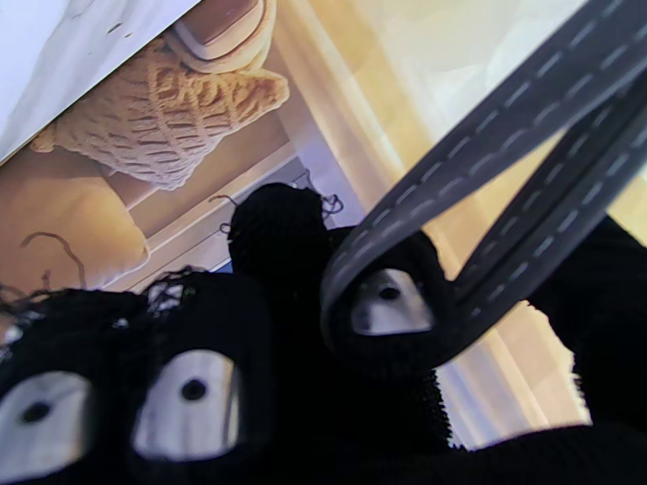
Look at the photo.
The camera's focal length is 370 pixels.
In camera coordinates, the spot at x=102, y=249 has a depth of 42.9 cm.
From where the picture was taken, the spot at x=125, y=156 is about 41.9 cm away.
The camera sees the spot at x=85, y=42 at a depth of 32.6 cm.
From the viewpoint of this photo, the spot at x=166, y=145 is 41.5 cm away.
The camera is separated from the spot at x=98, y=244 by 42.9 cm.
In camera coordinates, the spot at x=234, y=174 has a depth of 41.9 cm.
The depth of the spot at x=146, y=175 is 42.0 cm.
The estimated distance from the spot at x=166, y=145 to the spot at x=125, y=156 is 5.4 cm.
